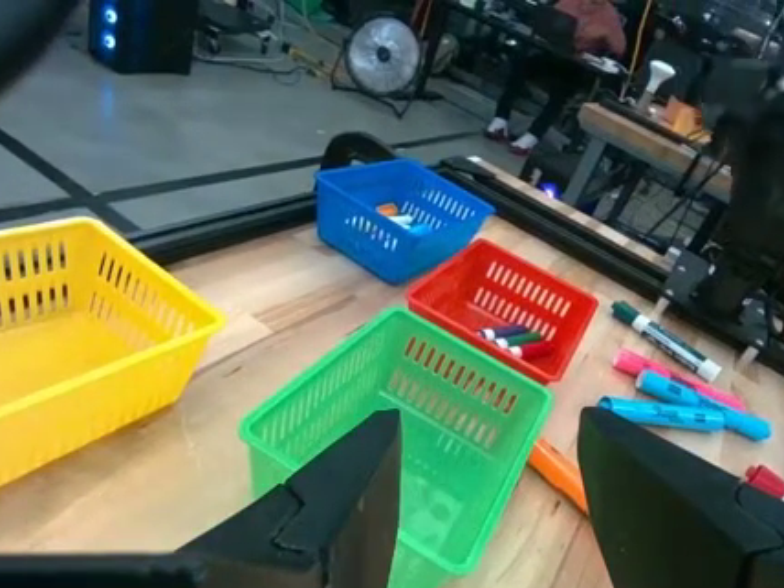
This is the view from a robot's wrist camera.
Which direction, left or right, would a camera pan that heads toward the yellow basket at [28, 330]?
Left.
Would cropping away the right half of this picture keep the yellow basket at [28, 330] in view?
Yes.
